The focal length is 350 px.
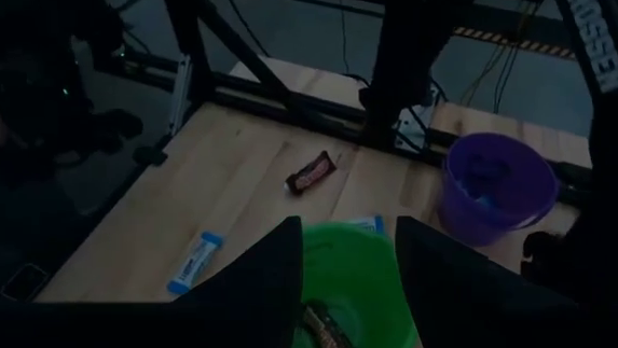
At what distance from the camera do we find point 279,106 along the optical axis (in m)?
0.70

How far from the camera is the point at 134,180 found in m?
0.60

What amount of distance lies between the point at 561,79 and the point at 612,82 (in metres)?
2.48

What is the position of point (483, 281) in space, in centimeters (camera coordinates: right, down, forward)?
(3.2, 2.0, 6.3)

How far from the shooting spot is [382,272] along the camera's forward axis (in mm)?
398

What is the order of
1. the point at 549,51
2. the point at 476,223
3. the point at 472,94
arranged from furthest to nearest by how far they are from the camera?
the point at 549,51, the point at 472,94, the point at 476,223

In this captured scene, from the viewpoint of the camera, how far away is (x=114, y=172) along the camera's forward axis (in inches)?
23.98

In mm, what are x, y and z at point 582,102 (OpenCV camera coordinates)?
(1658, -431, 2047)

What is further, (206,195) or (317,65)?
(317,65)

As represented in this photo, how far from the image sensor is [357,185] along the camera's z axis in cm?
59.7

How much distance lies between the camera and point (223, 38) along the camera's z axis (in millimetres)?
587

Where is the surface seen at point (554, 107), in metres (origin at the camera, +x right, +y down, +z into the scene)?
(1.466, -0.398, 2.023)

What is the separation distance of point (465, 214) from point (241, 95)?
0.49m

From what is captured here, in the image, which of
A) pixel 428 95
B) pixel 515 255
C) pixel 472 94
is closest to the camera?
pixel 515 255

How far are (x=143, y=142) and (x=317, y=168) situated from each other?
33.1cm

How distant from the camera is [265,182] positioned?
60.1cm

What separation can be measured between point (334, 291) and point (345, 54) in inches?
82.85

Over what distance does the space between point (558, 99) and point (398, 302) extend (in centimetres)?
228.8

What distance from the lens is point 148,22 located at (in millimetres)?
2480

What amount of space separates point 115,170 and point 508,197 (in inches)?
25.74

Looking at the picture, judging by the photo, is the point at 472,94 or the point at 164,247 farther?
the point at 472,94

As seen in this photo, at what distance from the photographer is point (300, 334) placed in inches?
17.32

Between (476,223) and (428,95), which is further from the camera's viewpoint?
(428,95)
